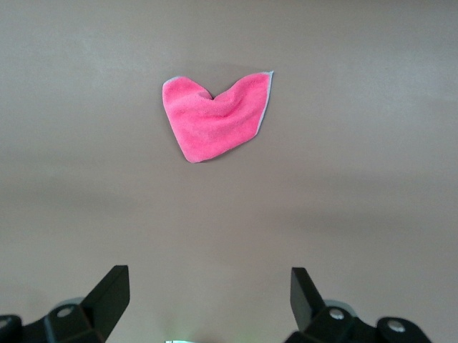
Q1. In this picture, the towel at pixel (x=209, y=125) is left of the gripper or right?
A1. left

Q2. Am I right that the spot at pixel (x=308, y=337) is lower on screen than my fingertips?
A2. yes

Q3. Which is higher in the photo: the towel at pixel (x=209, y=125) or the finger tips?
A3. the towel at pixel (x=209, y=125)

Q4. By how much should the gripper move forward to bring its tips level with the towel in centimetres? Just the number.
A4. 39.2

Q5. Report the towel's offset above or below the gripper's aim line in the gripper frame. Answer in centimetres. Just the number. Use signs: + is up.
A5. +10.7

